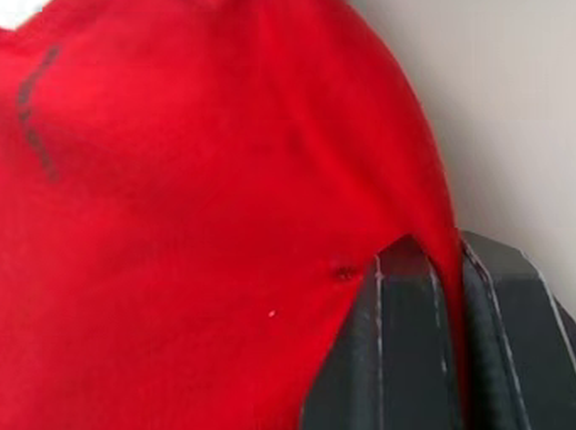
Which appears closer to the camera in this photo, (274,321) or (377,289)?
(377,289)

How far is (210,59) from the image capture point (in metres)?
0.162

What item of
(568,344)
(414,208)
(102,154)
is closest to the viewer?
(568,344)

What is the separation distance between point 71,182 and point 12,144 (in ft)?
0.156

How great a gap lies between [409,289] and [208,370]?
0.053m

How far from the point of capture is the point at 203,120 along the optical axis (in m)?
0.146

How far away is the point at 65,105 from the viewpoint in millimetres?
193

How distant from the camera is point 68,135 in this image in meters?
0.183

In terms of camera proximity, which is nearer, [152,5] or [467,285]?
[467,285]

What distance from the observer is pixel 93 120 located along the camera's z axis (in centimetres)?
17.6

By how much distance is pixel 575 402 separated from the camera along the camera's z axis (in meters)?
0.059

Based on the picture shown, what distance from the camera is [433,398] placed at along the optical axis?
6.0cm

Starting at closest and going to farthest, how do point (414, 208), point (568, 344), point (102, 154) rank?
point (568, 344) → point (414, 208) → point (102, 154)

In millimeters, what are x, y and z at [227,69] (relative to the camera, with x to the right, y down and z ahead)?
(-14, -34, 156)

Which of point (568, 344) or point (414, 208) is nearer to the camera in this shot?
point (568, 344)

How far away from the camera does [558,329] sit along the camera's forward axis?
0.066m

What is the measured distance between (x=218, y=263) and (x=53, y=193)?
0.075 m

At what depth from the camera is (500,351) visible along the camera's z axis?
0.064m

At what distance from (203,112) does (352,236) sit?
0.175 feet

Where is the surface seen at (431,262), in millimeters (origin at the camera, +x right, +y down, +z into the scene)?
(18, 6, 80)

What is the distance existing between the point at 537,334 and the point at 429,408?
0.048ft

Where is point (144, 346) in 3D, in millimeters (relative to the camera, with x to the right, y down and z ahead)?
(-25, 23, 119)

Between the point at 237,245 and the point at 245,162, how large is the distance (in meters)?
0.018
